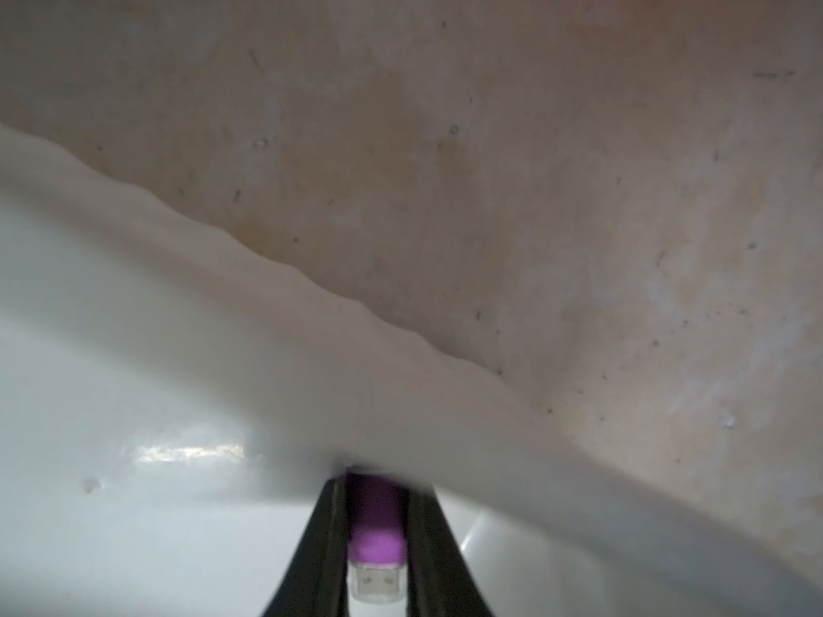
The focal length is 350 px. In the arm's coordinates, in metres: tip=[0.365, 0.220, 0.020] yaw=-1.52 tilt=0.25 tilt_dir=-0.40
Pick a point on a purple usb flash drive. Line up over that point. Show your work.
Purple usb flash drive: at (375, 526)
Going straight down, the gripper lands at: (366, 501)
Gap right in the image: about 0.000 m
Gap up in the image: about 0.004 m
Image right, in the arm's axes = (cos(yaw), sin(yaw)) = (cos(-1.52), sin(-1.52)) = (0.051, -0.999)
Image up, in the arm's axes = (-sin(yaw), cos(yaw)) = (0.999, 0.051)
Move = gap right * image right + gap up * image up = 0.000 * (0.051, -0.999) + 0.004 * (0.999, 0.051) = (0.004, 0.000) m
Target = tip + move = (0.365, 0.220) + (0.004, 0.000) = (0.369, 0.220) m
Length of the move = sqrt(0.004^2 + 0.000^2) = 0.004 m
Lined up before the move (within 0.02 m)? 0.004 < 0.02, so yes
